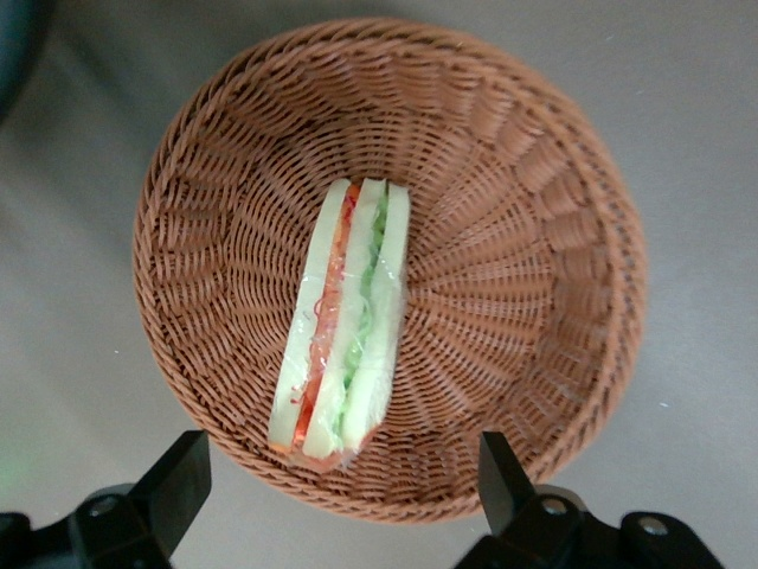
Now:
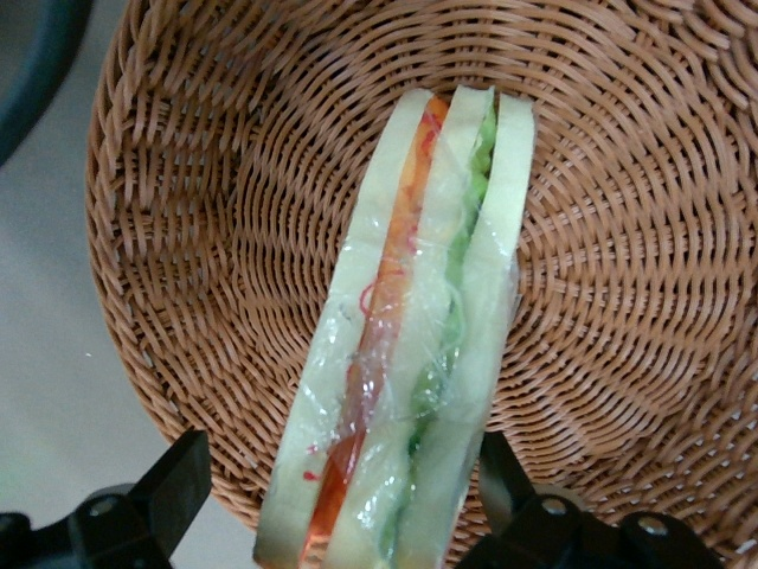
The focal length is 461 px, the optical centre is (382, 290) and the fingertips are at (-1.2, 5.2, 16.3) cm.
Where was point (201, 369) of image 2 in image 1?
[206, 356]
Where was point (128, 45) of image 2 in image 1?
[166, 155]
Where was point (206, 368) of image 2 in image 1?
[209, 356]
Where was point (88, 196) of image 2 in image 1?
[134, 242]
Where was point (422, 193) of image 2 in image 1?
[346, 246]
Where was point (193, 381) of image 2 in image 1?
[201, 364]
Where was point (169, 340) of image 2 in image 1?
[185, 337]
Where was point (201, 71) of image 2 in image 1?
[209, 165]
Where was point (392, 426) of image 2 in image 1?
[336, 372]
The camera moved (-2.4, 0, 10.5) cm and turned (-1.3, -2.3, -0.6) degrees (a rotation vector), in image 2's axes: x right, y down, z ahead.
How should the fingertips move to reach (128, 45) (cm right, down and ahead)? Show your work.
In image 1: (166, 155)
Lens distortion: small
Without the rotation = (166, 155) rotated by (1.3, 2.3, 0.6) degrees = (188, 144)
Parallax in y = 144 − 45 = 99 px
Pixels from centre = 144 − 290 = -146 px
Depth = (focal length × move down − pixels from centre × move ahead) ÷ parallax = (461 × 0 − (-146) × 10.5) ÷ 99 = (0 − (-1533)) ÷ 99 = 1533 ÷ 99 = 15.5 cm
Right of the camera = (x − centre x) × depth ÷ focal length = (128 − 382) × 15.5 ÷ 461 = -8.5 cm
Down from the camera = (y − centre y) × depth ÷ focal length = (45 − 290) × 15.5 ÷ 461 = -8.2 cm
From the fingertips = (right, down, depth) − fingertips = (-8.5, -8.2, 15.5) − (-1.2, 5.2, 16.3) = (-7.3, -13.4, -0.8) cm
Between the fingers? no
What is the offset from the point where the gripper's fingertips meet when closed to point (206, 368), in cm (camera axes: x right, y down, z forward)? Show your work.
In image 1: (209, 356)
Lens distortion: small
Without the rotation = (209, 356) rotated by (1.3, 2.3, 0.6) degrees = (230, 343)
Parallax in y = 343 − 368 = -25 px
Pixels from centre = 343 − 290 = 53 px
Depth = (focal length × move down − pixels from centre × move ahead) ÷ parallax = (461 × 0 − 53 × 10.5) ÷ (-25) = (0 − 556.5) ÷ (-25) = -556.5 ÷ (-25) = 22.3 cm
Right of the camera = (x − centre x) × depth ÷ focal length = (206 − 382) × 22.3 ÷ 461 = -8.5 cm
Down from the camera = (y − centre y) × depth ÷ focal length = (368 − 290) × 22.3 ÷ 461 = 3.8 cm
From the fingertips = (right, down, depth) − fingertips = (-8.5, 3.8, 22.3) − (-1.2, 5.2, 16.3) = (-7.3, -1.4, 6.0) cm
Between the fingers? no
